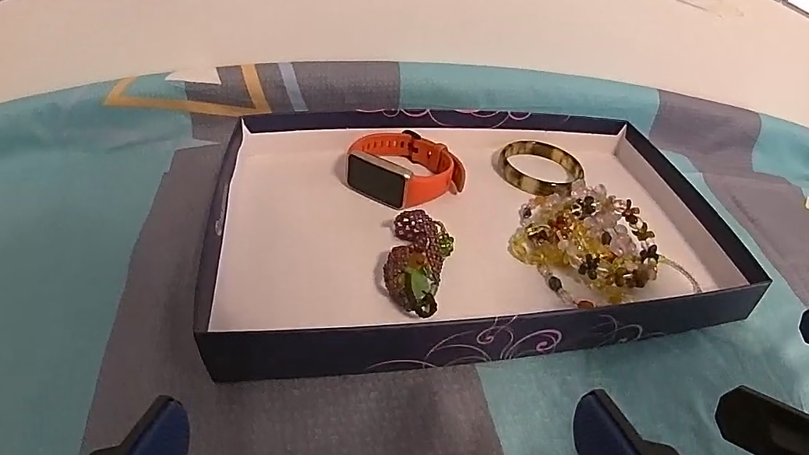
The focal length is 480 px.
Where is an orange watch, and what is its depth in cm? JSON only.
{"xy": [376, 177], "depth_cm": 27.0}
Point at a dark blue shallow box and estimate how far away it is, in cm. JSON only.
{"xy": [290, 290], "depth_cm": 22.6}
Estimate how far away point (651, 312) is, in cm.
19.5
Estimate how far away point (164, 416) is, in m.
0.095
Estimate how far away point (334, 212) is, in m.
0.271
